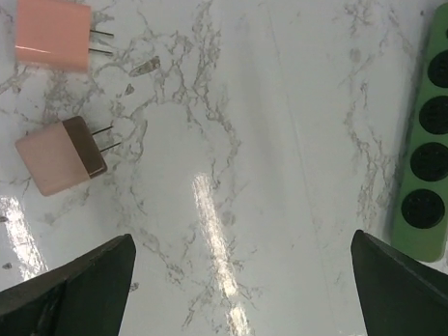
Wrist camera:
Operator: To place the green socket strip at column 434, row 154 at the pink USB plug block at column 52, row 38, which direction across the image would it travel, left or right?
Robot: Left.
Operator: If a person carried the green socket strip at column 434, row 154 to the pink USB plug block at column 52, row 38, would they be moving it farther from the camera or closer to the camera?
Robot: Closer.
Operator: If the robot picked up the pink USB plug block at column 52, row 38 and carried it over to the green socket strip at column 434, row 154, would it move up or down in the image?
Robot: Down.
